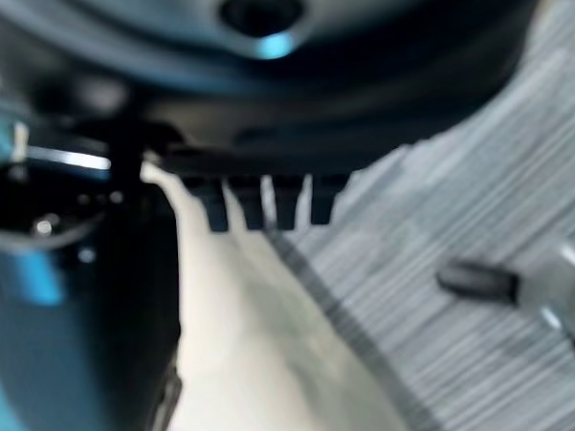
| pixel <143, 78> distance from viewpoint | 0.044 meters. |
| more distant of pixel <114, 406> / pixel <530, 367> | Pixel <530, 367>. |
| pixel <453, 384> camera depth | 0.563 meters. |
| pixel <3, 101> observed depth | 0.053 meters. |
